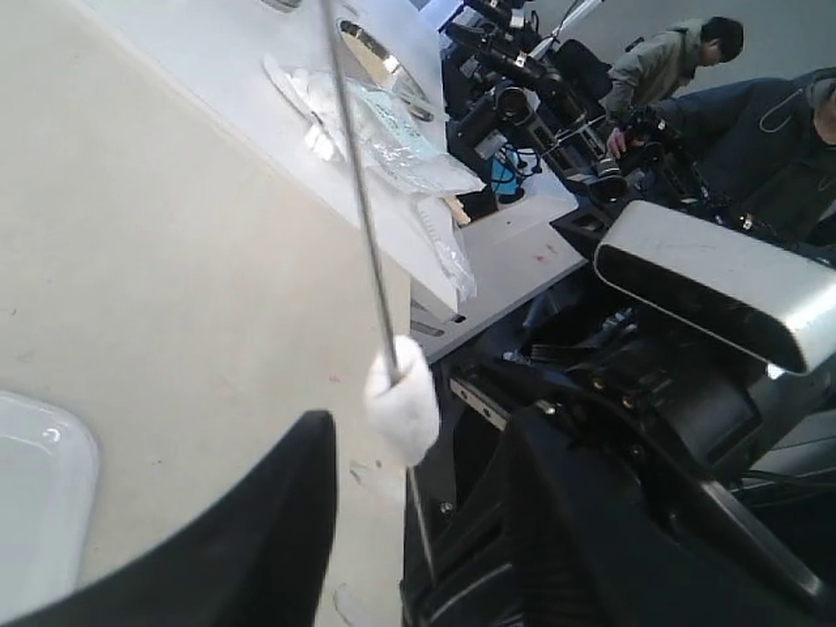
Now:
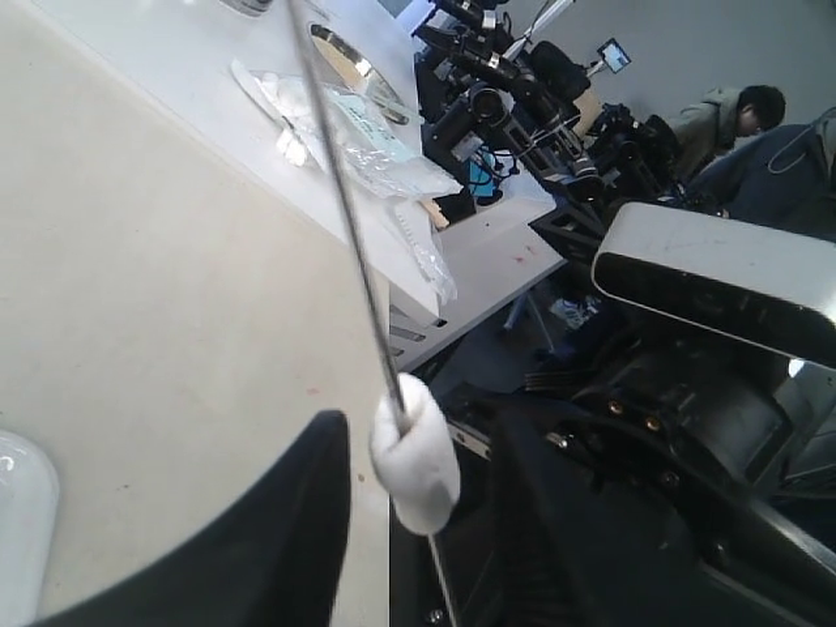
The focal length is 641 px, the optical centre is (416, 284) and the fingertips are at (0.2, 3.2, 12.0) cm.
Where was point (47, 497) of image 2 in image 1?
[89, 468]
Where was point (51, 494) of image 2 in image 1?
[92, 465]
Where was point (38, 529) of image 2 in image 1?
[80, 497]
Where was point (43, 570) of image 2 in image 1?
[84, 535]
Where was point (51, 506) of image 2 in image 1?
[92, 476]
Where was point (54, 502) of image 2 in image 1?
[95, 473]
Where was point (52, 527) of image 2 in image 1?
[93, 495]
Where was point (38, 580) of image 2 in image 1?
[79, 544]
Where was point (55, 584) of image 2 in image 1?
[94, 548]
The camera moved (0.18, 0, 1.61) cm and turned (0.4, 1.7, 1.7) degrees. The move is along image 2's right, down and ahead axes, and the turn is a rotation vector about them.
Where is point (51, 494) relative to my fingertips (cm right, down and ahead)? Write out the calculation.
Same point in image 1: (92, 465)
Lens distortion: small
Corrected for the turn = (92, 465) rotated by (-0.4, -1.7, -1.7) degrees = (73, 483)
Shift in x = 73 - 51 = 22 px
Pixels from centre = 73 - 416 = -343 px
Depth = (focal length * move right - pixels from centre * move ahead) / shift = (641 * 0.18 - (-343) * 1.61) / 22 = (115.38 - (-552.23)) / 22 = 667.61 / 22 = 30.3 cm
Right of the camera: about -17.0 cm
Down from the camera: about 9.8 cm
Offset = (right, down, depth) - fingertips = (-17.0, 9.8, 30.3) - (0.2, 3.2, 12.0) = (-17.2, 6.6, 18.3) cm
Would the fingertips close on that exact spot? no
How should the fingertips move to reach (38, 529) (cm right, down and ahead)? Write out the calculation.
Same point in image 1: (80, 497)
Lens distortion: small
Corrected for the turn = (80, 497) rotated by (-0.4, -1.7, -1.7) degrees = (61, 516)
Shift in x = 61 - 38 = 23 px
Pixels from centre = 61 - 416 = -355 px
Depth = (focal length * move right - pixels from centre * move ahead) / shift = (641 * 0.18 - (-355) * 1.61) / 23 = (115.38 - (-571.55)) / 23 = 686.93 / 23 = 29.9 cm
Right of the camera: about -17.4 cm
Down from the camera: about 11.3 cm
Offset = (right, down, depth) - fingertips = (-17.4, 11.3, 29.9) - (0.2, 3.2, 12.0) = (-17.6, 8.1, 17.9) cm
Would the fingertips close on that exact spot? no
